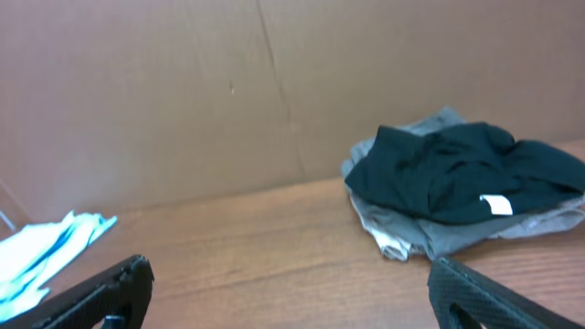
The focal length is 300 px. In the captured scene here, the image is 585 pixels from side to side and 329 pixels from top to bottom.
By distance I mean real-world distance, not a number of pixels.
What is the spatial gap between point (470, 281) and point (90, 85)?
77.3 centimetres

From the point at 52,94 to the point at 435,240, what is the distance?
81.8 centimetres

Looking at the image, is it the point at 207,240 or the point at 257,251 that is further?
the point at 207,240

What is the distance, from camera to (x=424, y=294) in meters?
0.37

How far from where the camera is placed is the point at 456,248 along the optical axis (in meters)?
0.39

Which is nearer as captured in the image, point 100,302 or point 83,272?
point 100,302

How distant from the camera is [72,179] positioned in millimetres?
771

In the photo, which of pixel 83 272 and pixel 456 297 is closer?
pixel 456 297

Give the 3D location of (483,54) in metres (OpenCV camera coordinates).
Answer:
(0.368, -0.206, 0.556)

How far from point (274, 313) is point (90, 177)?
63.7 centimetres

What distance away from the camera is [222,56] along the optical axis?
59.6cm

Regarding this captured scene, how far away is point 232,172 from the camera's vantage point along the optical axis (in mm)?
719

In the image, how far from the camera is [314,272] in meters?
0.45

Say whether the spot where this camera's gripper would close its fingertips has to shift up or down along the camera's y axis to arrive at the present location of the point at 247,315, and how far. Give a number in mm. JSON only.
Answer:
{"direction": "down", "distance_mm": 175}

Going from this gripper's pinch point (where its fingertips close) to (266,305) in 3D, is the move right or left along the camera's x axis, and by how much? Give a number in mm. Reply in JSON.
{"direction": "left", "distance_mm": 33}

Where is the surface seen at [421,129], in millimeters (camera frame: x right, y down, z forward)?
(248, -64, 556)

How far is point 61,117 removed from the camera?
688 millimetres

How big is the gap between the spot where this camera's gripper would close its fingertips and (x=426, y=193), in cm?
35.5

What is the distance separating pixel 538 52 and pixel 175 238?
79.5cm

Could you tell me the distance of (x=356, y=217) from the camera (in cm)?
53.7

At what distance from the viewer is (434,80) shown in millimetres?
585

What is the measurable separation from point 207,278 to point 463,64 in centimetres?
61.4

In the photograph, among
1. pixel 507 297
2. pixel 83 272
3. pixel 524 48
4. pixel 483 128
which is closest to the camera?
pixel 507 297

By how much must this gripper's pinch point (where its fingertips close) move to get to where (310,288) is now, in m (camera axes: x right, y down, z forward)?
(0.029, 0.143, 0.326)

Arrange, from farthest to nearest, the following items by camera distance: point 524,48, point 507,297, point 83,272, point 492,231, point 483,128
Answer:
1. point 83,272
2. point 524,48
3. point 483,128
4. point 492,231
5. point 507,297

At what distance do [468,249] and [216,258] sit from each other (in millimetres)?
405

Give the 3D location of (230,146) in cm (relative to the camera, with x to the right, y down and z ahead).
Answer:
(-13.7, -3.8, 68.8)
